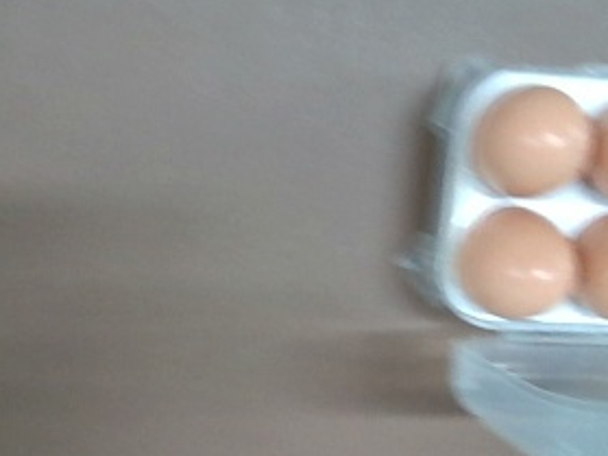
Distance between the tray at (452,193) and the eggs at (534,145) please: 0.038 m
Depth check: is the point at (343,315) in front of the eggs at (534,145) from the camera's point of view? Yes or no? no
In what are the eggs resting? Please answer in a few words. In an open plastic carton
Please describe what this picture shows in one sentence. The picture shows an open, clear plastic carton holding brown eggs on a plain grey-brown surface, partly cut off at the right edge.
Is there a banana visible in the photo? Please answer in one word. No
